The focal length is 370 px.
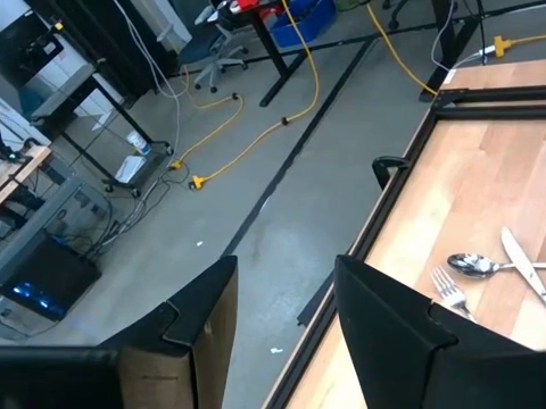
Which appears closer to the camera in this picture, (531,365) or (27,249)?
(531,365)

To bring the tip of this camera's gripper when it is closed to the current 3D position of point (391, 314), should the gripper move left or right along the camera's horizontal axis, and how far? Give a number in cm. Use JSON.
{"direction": "right", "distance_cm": 1.9}

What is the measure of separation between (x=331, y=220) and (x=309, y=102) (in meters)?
1.208

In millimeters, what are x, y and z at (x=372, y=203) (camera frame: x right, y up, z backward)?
(497, 2, -1888)

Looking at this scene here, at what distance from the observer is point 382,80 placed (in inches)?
100.00

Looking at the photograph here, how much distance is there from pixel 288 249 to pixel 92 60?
2.342 m

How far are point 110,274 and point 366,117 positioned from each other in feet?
6.774

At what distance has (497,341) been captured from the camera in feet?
0.204

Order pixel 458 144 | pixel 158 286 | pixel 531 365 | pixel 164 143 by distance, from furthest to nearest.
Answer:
pixel 164 143, pixel 158 286, pixel 458 144, pixel 531 365

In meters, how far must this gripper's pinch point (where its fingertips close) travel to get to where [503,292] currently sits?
0.559

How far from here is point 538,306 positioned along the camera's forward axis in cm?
51.7

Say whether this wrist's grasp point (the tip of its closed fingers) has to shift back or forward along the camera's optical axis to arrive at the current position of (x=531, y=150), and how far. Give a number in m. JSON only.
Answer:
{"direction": "forward", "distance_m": 0.567}

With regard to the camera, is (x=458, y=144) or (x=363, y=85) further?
(x=363, y=85)

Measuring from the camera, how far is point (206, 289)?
0.261ft

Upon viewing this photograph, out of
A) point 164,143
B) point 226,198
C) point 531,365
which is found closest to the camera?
point 531,365

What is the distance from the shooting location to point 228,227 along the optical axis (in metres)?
2.301

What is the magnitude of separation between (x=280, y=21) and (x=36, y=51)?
2189 millimetres

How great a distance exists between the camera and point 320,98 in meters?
2.764

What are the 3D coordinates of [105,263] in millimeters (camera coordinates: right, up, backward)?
(-1286, -448, -2727)

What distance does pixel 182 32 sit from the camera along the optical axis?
4.136 m

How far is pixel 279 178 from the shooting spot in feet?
7.797

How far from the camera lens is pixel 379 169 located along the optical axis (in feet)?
2.641

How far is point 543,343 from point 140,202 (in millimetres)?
2949

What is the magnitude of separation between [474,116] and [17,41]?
9.449ft

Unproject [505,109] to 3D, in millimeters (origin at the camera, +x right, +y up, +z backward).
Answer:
(455, 186, -747)

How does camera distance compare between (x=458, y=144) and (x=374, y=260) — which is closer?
(x=374, y=260)

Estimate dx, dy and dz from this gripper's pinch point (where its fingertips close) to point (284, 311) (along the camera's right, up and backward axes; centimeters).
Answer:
(4.9, -48.0, -160.2)
